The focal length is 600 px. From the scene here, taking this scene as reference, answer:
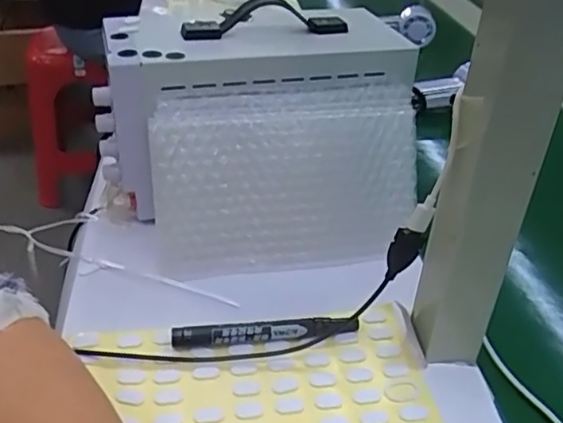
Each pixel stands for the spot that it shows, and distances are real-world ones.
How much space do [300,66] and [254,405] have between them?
269 mm

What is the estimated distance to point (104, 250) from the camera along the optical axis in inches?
19.73

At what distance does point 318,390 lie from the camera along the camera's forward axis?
389mm

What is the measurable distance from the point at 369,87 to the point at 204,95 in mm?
146

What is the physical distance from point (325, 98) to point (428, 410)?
0.829 feet

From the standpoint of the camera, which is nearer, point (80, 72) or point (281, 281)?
point (281, 281)

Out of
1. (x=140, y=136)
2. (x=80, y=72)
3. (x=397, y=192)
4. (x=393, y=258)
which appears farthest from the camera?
(x=80, y=72)

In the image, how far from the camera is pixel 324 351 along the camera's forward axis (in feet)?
1.37

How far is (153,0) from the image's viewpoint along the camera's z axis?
125.0 centimetres

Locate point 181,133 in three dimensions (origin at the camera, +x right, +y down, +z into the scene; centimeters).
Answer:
(-7.5, -5.8, 44.8)

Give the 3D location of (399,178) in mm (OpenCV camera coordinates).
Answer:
(99, -28, 502)

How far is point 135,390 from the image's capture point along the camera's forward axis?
0.38m

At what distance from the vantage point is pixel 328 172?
1.598 ft

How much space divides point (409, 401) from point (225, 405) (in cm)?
11.8

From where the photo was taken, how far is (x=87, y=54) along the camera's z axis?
65.44 inches

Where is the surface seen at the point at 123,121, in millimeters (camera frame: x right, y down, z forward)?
(-124, -71, 468)

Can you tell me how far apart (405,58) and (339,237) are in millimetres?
173

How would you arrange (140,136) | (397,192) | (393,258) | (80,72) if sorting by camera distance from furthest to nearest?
(80,72)
(397,192)
(140,136)
(393,258)

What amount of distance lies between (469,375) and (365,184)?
16.8 centimetres

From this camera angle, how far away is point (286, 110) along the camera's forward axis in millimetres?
476

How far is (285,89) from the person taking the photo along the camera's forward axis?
494 mm
